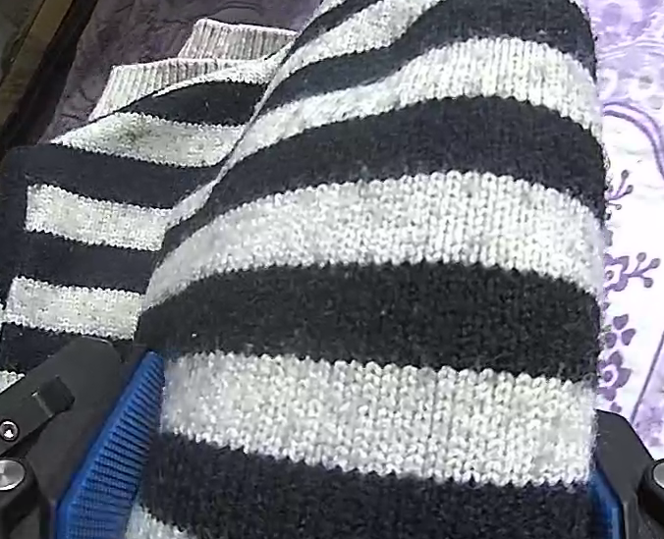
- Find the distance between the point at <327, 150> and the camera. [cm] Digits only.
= 9.7
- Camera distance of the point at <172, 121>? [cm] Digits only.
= 18.4
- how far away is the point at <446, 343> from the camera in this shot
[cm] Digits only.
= 7.4
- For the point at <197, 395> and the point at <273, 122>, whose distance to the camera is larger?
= point at <273, 122>
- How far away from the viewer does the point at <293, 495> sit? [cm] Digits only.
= 7.3
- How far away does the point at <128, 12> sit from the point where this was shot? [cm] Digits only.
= 59.1
